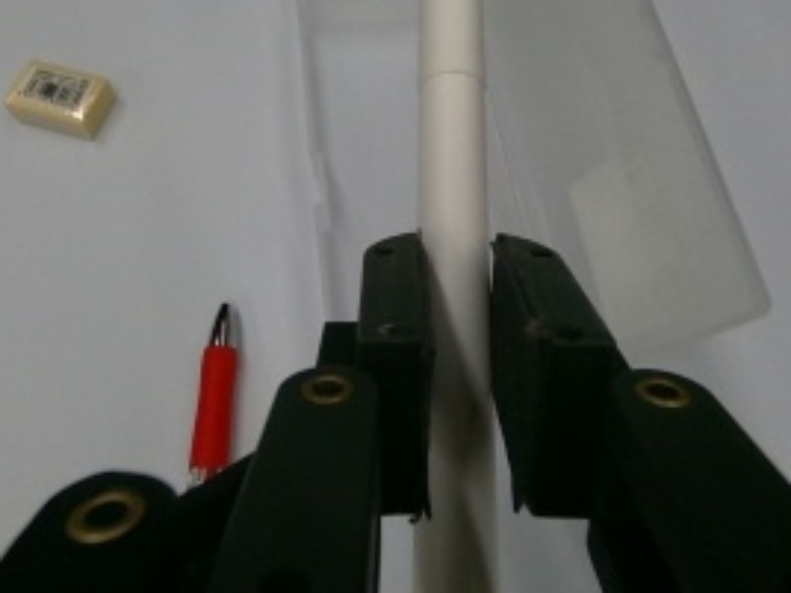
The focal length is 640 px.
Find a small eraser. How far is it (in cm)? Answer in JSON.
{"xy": [60, 98], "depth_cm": 24.4}
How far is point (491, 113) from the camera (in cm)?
26.7
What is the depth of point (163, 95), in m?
0.263
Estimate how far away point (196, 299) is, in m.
0.227
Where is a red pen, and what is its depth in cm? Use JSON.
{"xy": [211, 423], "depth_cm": 20.0}
